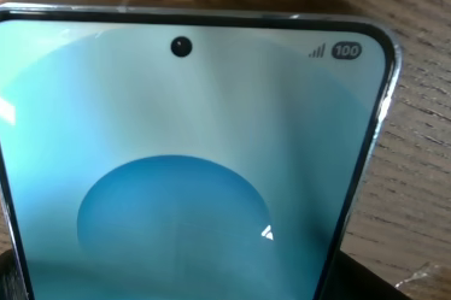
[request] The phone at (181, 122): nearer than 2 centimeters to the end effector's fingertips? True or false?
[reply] False.
